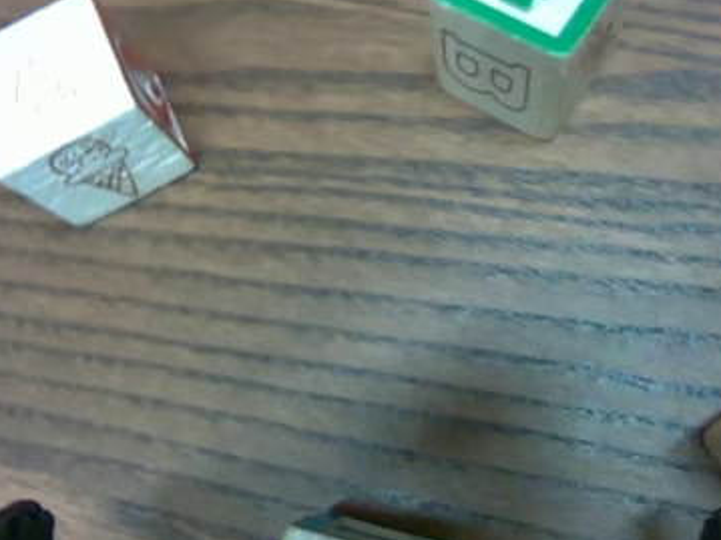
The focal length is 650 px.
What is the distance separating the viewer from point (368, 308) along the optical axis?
0.440ft

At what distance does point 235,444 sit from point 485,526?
51 millimetres

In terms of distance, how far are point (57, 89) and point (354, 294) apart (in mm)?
69

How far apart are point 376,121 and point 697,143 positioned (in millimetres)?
67

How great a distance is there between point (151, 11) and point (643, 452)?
5.93 inches

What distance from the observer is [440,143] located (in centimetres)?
14.2

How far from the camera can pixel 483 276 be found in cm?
13.2

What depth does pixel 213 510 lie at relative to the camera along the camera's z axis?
0.420ft

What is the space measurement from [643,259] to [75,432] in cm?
12.2

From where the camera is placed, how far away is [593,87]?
13.9 centimetres

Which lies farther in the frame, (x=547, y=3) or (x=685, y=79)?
(x=685, y=79)

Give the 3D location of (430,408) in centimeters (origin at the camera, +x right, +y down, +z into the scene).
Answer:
(1.4, 2.7, 12.6)

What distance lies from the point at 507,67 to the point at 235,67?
2.67 inches

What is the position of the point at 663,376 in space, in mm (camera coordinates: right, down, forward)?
(58, 20, 120)

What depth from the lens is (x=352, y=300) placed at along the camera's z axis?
0.135 m

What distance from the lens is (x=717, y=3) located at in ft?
0.457

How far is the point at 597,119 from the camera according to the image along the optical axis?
13.7 cm

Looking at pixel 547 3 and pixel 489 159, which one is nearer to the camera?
pixel 547 3

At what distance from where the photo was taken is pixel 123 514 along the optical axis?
0.430 ft

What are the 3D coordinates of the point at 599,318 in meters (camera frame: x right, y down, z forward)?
(0.047, 0.009, 0.125)
